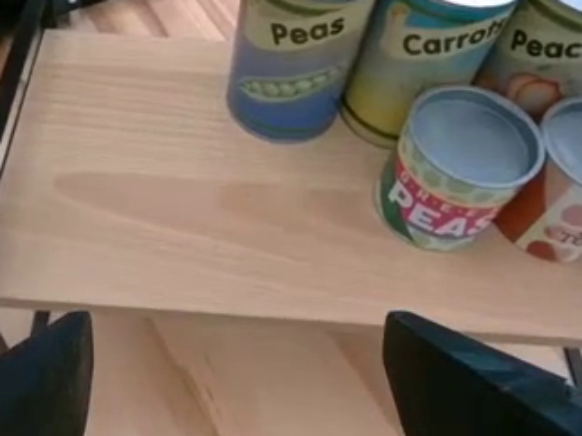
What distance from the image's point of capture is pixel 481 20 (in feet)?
0.962

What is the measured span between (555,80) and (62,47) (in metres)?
0.288

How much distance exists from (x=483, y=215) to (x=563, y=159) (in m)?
0.044

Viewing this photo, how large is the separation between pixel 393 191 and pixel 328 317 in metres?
0.075

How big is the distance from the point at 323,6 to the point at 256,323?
155 mm

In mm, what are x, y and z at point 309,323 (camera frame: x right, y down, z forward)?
(8, 53, 298)

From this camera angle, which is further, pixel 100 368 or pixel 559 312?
pixel 100 368

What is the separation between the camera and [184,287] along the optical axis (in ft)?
0.960

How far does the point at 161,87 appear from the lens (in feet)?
1.202

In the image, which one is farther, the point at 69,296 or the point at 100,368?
the point at 100,368

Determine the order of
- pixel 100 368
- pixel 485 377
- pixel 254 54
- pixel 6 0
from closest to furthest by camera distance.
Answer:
1. pixel 485 377
2. pixel 254 54
3. pixel 100 368
4. pixel 6 0

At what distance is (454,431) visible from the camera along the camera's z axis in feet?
0.289

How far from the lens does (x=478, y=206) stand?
11.58 inches

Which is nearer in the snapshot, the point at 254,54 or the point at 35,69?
the point at 254,54

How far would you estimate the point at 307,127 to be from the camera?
0.348m

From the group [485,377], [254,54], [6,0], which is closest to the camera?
[485,377]

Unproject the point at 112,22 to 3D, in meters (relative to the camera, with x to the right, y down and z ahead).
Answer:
(-0.188, -0.206, 0.598)

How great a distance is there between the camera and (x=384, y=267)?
32.4 centimetres

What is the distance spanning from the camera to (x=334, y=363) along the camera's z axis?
17.10 inches

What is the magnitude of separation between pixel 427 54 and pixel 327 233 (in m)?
0.104

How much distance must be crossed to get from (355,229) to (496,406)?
255 millimetres

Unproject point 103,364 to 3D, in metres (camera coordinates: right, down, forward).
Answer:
(-0.133, 0.105, 0.399)

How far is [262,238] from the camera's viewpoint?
1.045ft
